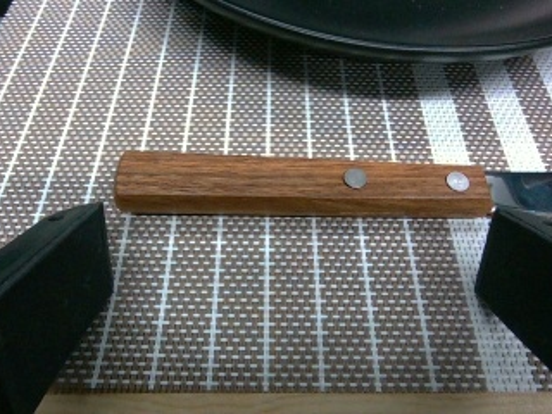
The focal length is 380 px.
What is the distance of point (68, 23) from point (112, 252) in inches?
3.83

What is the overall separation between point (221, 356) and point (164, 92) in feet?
0.278

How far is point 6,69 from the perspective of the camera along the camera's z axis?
0.124 metres

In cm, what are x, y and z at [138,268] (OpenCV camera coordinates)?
(-3.5, 1.6, 9.5)

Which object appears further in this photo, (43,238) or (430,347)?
(430,347)

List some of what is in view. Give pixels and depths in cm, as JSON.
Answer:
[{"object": "plate", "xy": [411, 30], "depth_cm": 11.9}]

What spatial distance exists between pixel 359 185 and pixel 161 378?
0.216 feet

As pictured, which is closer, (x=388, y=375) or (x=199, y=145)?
(x=388, y=375)

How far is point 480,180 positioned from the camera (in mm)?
99

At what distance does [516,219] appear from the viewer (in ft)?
0.252

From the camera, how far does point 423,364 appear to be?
0.287ft

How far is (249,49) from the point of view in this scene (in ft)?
0.437

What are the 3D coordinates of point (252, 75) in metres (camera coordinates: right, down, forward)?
(-0.008, -0.045, 0.127)

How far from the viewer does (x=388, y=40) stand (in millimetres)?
108

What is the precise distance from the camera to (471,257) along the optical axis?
10.0cm

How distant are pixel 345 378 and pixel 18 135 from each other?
117mm

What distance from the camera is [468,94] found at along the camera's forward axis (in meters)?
0.128

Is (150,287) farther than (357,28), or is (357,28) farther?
(357,28)
